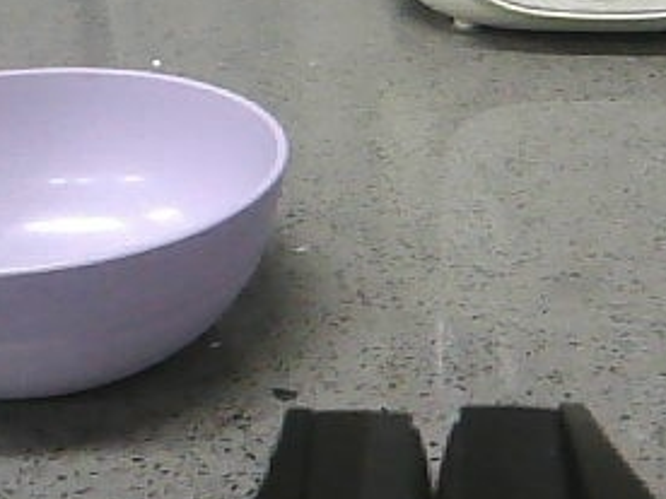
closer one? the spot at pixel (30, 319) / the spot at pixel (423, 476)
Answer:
The spot at pixel (423, 476)
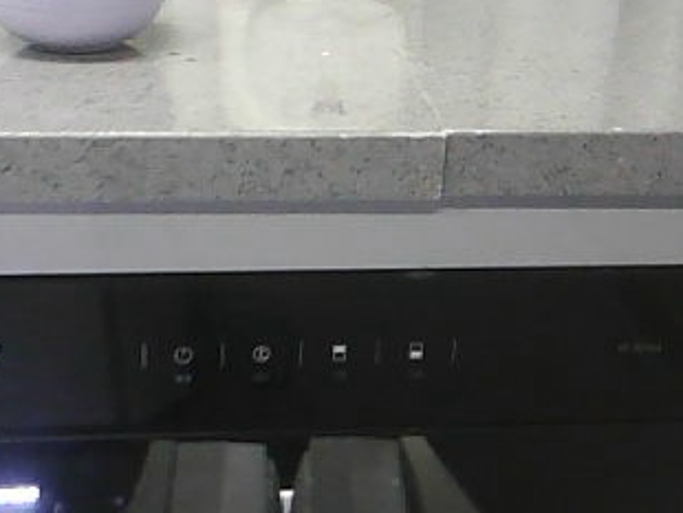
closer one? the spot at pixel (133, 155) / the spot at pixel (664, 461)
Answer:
The spot at pixel (133, 155)
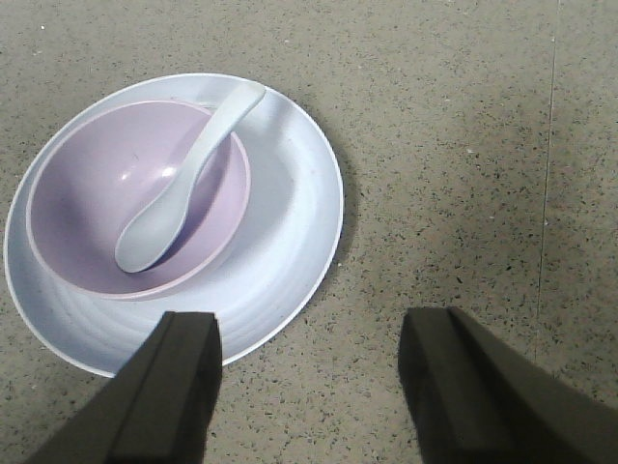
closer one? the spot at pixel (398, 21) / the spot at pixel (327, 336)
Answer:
The spot at pixel (327, 336)
